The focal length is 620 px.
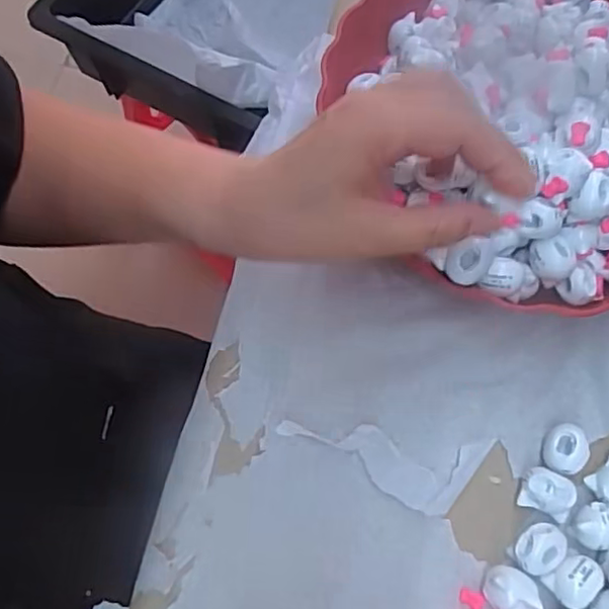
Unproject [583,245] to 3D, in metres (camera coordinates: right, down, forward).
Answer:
(0.146, -0.031, 0.326)

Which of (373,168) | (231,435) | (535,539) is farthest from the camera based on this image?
(231,435)

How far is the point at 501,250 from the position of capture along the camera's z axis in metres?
0.328

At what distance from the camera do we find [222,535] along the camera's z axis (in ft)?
1.020

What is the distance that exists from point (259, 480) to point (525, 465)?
0.455ft

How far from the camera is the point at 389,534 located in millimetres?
310

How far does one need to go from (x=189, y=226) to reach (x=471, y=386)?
6.80 inches

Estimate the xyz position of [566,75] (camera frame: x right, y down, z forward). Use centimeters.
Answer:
(13.8, -12.1, 32.9)

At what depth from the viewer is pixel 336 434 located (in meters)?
0.321

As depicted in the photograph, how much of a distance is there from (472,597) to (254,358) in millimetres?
162

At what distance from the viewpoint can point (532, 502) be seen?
311 millimetres

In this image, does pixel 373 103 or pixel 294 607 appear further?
pixel 294 607

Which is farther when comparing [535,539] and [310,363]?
[310,363]

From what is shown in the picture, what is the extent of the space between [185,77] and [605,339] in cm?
46.5

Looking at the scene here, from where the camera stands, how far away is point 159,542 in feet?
1.015

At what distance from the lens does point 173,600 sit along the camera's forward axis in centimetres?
29.9

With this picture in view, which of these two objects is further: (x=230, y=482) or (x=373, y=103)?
(x=230, y=482)

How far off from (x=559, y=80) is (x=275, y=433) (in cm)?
23.6

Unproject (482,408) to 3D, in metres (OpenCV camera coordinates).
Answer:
(0.095, 0.056, 0.334)

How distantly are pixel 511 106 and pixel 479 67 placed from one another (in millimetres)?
28

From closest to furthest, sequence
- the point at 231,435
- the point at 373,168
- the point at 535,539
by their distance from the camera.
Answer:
the point at 373,168 < the point at 535,539 < the point at 231,435

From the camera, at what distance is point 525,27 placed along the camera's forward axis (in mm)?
356

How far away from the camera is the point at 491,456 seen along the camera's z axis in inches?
12.76
